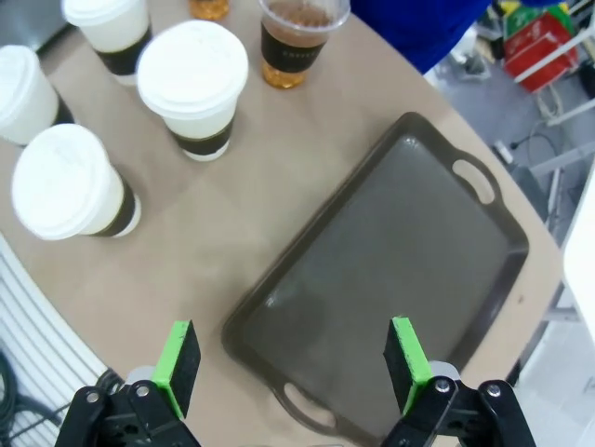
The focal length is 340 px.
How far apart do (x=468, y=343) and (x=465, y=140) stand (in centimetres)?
30.2

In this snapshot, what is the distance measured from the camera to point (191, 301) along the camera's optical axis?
14.41 inches

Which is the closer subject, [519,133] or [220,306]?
[220,306]

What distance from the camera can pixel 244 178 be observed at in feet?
1.29

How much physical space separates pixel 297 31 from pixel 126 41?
0.596ft

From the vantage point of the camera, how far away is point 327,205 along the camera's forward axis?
0.38m

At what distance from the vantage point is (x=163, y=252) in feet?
1.20

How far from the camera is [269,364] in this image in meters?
0.37

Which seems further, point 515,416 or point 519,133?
point 519,133

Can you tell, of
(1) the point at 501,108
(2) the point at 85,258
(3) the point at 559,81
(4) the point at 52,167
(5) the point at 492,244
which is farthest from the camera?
(3) the point at 559,81

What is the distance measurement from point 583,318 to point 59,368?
994 mm

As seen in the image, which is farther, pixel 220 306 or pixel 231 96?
pixel 220 306

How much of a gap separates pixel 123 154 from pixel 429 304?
0.44m

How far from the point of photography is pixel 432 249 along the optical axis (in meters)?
0.43

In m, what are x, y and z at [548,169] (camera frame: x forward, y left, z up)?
(1.402, -1.305, 0.332)

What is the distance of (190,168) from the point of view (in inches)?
14.99

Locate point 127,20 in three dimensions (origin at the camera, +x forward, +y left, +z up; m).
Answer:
(0.253, 0.167, 0.207)

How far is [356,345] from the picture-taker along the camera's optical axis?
39.6 centimetres

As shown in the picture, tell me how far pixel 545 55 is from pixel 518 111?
42.9cm

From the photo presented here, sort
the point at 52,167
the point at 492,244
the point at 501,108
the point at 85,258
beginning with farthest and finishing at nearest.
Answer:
the point at 501,108, the point at 492,244, the point at 85,258, the point at 52,167

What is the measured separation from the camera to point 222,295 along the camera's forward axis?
373 millimetres

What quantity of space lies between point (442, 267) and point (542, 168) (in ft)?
4.99

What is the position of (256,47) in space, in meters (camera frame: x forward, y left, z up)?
(0.414, 0.058, 0.255)
